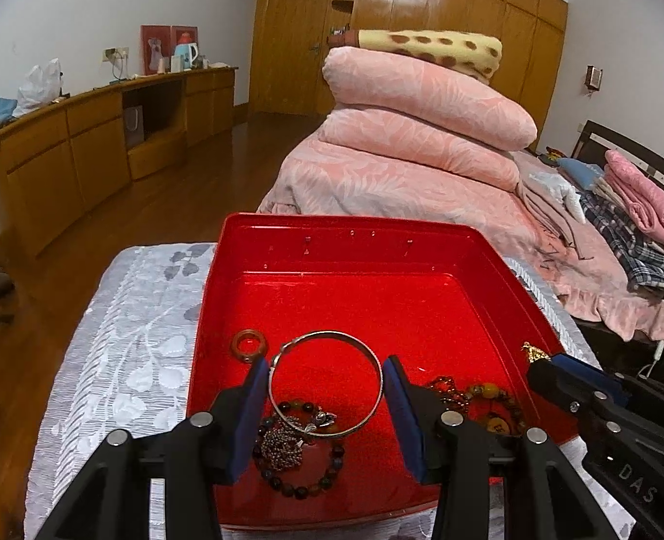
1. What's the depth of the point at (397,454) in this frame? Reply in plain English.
The range from the camera to the point at (397,454) is 6.5 inches.
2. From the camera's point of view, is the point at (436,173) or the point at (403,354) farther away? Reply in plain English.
Between the point at (403,354) and the point at (436,173), the object deeper in the scene is the point at (436,173).
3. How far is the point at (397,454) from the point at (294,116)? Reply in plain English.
A straight line from the point at (397,454) to the point at (294,116) would be 146.2 inches long.
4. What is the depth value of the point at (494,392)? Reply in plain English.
The depth of the point at (494,392) is 7.9 inches.
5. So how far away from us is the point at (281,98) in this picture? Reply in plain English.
The photo places the point at (281,98) at a depth of 130.1 inches.
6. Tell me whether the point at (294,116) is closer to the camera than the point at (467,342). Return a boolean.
False
